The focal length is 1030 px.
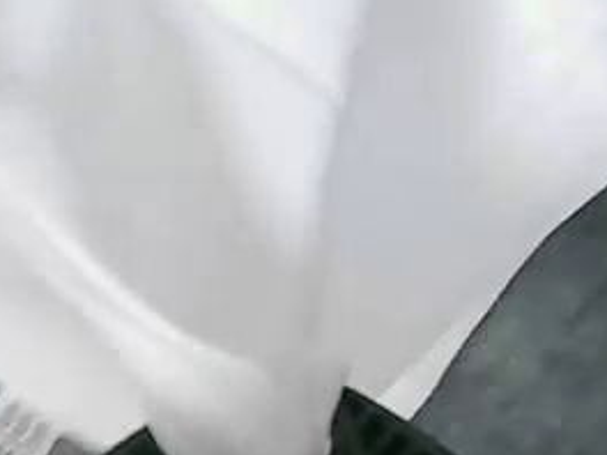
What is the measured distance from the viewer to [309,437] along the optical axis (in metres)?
0.121

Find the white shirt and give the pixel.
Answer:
(67, 33)

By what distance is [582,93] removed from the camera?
0.610 ft

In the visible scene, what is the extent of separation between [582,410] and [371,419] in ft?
0.382

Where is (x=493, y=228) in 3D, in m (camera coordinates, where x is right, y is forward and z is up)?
(0.036, 0.194, 0.000)

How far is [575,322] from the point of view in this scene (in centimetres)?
21.7

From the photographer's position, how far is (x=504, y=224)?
194 millimetres

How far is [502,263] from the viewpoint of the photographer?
0.653ft

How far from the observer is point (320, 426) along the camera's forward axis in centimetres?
12.2

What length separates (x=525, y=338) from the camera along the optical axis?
0.712 ft

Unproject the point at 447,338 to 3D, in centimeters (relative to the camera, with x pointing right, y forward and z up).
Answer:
(2.9, 20.6, -2.2)

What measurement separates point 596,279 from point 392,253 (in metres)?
0.051

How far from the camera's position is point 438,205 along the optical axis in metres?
0.191
